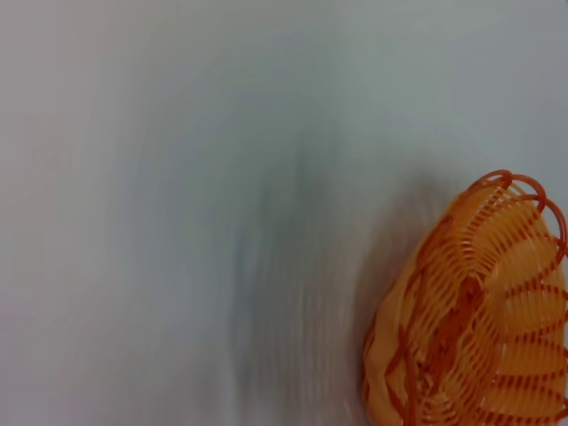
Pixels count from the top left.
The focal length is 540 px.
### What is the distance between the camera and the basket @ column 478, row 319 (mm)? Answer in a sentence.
The camera sees the basket @ column 478, row 319 at a depth of 285 mm.

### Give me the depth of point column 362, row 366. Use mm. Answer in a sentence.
Looking through the camera, point column 362, row 366 is about 248 mm away.

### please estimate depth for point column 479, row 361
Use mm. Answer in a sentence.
The distance from the camera to point column 479, row 361 comes out to 278 mm.

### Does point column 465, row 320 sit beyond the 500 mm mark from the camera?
no

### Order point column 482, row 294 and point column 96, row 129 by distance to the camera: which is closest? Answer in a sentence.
Weighing point column 482, row 294 against point column 96, row 129 for camera distance, the nearer is point column 96, row 129.

